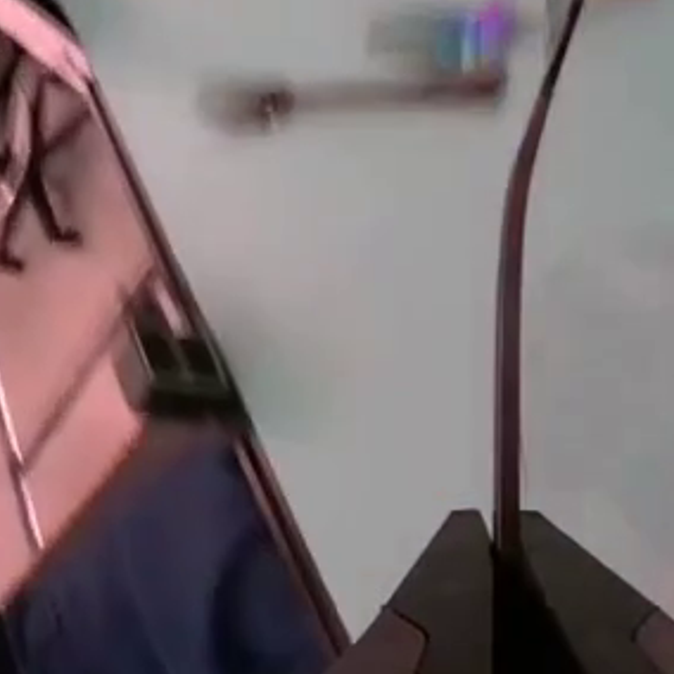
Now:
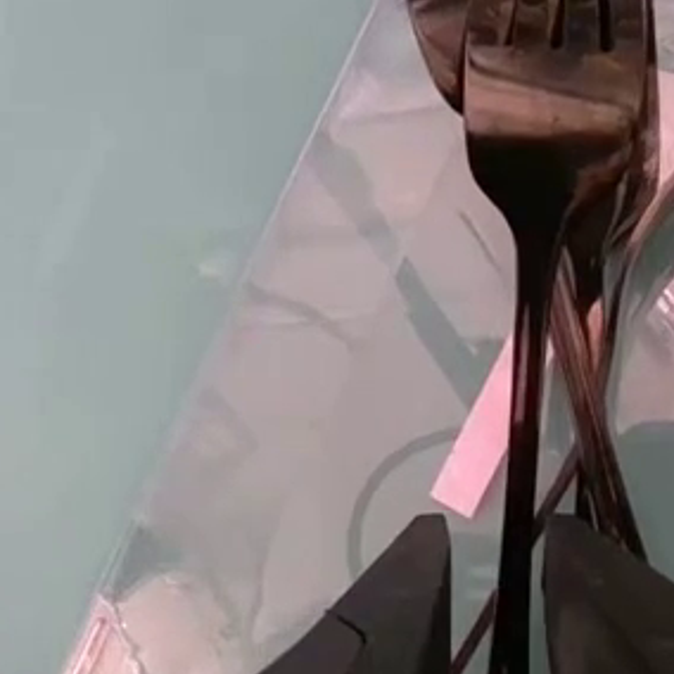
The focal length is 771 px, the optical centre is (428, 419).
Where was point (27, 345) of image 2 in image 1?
hidden
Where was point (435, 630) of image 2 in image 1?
on the gripper
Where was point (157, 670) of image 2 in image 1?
out of view
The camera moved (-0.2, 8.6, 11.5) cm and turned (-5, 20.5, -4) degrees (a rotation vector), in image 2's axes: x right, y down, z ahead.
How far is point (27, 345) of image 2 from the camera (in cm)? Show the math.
Same point in image 1: hidden, so can't triangulate
Depth ≈ 18.7 cm
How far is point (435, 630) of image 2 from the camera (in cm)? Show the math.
Same point in image 1: it moves with the camera, so can't triangulate
Depth ≈ 7.2 cm
